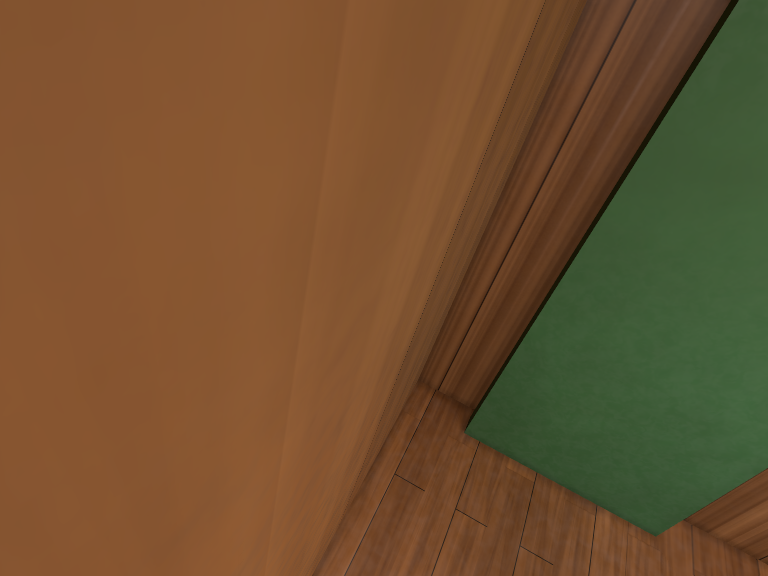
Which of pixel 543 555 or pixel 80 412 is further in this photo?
pixel 543 555

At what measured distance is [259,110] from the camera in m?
0.16

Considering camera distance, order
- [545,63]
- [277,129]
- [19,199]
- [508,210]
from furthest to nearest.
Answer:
[508,210] → [545,63] → [277,129] → [19,199]

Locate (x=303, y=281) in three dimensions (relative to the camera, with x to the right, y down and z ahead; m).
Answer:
(-0.046, -0.004, 0.272)

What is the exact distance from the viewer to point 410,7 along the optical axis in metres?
0.23

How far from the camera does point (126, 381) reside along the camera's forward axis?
16.1 cm

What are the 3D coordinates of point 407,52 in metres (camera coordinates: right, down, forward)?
(0.013, -0.127, 0.258)

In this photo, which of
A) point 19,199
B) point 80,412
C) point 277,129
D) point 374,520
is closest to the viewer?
point 19,199

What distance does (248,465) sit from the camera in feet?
1.11

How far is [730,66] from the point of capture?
42.36 inches

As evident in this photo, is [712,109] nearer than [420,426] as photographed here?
Yes

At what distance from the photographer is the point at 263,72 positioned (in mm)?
153

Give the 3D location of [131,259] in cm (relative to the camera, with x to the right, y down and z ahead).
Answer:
(-7.2, -0.8, 13.6)

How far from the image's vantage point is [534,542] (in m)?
1.91

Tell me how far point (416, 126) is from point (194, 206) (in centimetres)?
22.2

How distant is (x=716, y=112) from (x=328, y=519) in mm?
1369

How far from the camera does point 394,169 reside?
1.104 ft

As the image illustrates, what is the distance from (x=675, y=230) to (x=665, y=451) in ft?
2.99

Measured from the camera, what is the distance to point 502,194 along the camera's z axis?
1640 mm

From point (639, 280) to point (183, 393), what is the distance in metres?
1.51

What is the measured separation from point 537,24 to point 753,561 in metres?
2.50

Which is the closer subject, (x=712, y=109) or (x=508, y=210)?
(x=712, y=109)

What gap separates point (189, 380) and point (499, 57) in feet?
1.51
